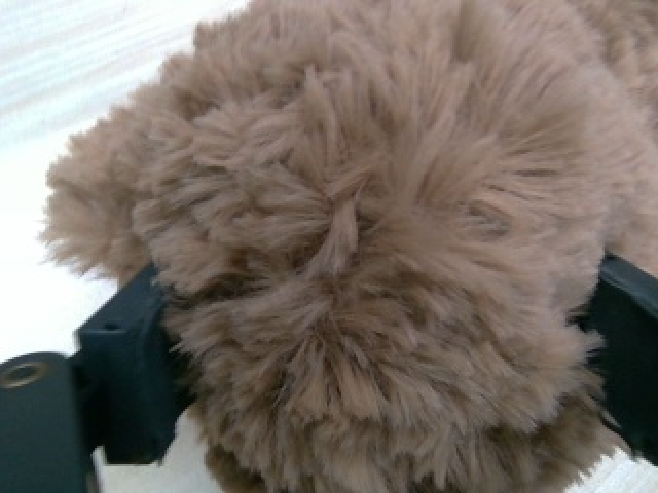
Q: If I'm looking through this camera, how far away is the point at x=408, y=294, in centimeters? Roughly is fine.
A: Roughly 7 cm from the viewpoint.
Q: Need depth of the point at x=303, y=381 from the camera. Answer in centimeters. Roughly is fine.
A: The camera is 7 cm from the point at x=303, y=381.
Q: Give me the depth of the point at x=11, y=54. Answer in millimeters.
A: Approximately 205 mm.
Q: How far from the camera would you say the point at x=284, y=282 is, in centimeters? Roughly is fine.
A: Maybe 7 cm.
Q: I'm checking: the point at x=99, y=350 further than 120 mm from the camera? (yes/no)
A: no
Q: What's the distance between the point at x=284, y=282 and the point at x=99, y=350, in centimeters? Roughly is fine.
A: Close to 3 cm.
